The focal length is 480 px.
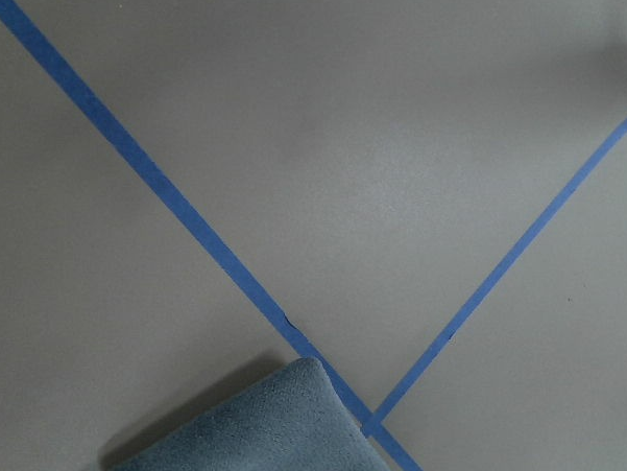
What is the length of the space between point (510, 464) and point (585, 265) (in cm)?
17.2

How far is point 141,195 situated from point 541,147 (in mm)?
289

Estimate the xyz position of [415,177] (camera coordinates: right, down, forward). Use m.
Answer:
(0.067, -0.038, 0.319)

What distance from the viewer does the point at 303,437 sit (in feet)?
0.91

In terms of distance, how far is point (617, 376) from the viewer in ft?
1.43

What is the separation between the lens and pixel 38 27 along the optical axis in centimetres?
22.1

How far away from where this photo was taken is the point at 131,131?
0.24 meters

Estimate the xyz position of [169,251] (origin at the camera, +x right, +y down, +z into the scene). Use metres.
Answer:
(-0.076, 0.008, 0.256)

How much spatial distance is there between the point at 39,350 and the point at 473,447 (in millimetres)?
305

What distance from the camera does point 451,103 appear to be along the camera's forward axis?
325 mm

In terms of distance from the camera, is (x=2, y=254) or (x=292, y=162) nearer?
(x=2, y=254)

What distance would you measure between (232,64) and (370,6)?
96 millimetres

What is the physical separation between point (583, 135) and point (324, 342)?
0.870ft

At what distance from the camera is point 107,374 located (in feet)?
0.81

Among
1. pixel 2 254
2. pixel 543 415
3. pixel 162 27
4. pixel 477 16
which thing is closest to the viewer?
pixel 2 254

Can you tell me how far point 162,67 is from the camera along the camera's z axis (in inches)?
9.66

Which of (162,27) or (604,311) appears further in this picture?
(604,311)

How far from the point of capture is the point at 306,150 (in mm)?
284

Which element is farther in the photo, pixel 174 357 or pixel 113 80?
pixel 174 357

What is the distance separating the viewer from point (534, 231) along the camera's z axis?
1.219ft

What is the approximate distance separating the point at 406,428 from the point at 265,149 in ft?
0.70

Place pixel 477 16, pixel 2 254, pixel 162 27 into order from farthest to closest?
1. pixel 477 16
2. pixel 162 27
3. pixel 2 254

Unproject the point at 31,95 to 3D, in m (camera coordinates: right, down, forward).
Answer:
(-0.130, -0.065, 0.222)
